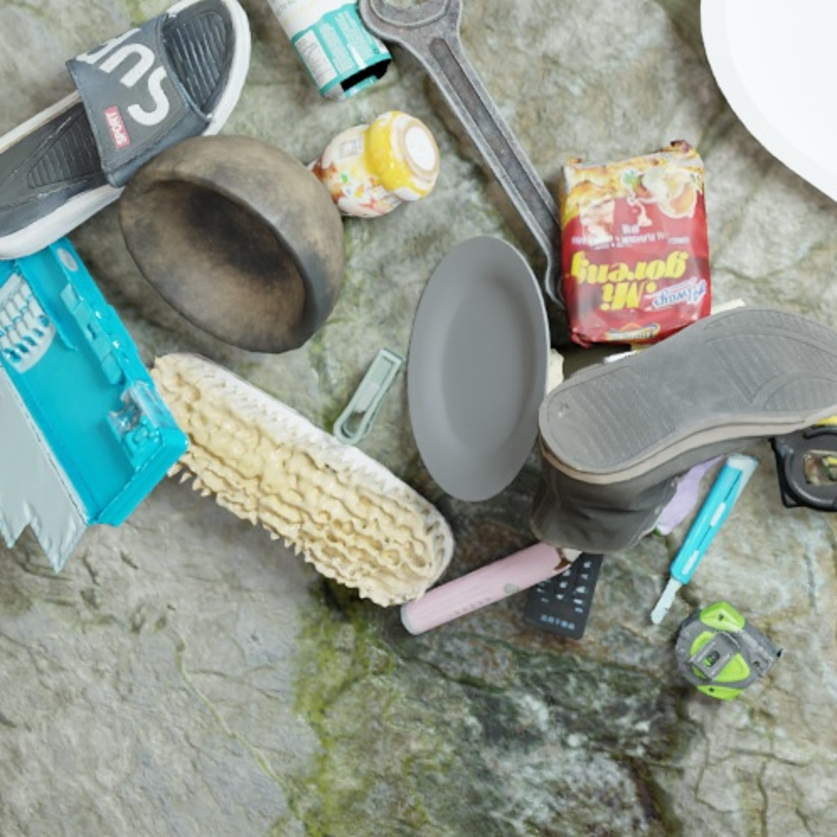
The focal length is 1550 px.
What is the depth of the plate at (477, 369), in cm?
103.9
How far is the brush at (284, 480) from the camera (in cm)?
112.5
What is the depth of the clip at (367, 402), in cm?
111.5
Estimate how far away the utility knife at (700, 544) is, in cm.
108.5
